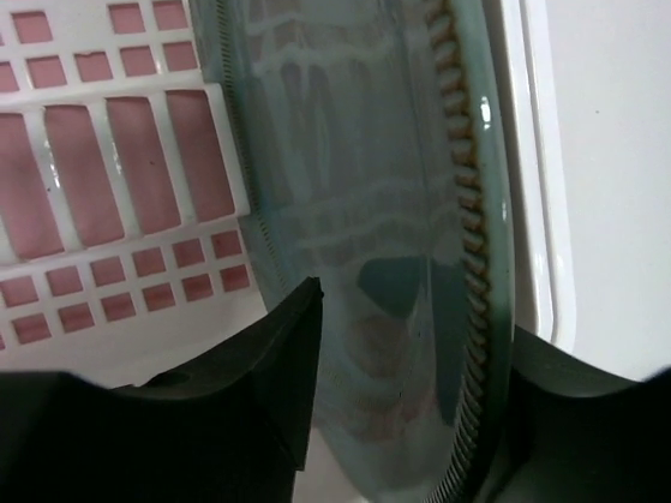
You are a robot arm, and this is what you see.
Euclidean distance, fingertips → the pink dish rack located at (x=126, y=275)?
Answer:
0.167 metres
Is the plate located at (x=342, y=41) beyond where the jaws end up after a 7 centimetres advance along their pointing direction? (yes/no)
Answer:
no
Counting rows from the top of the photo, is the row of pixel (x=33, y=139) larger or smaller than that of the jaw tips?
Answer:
smaller
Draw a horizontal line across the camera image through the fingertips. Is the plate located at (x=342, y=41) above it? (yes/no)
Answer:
yes
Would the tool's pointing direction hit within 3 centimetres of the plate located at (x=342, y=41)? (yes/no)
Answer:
no
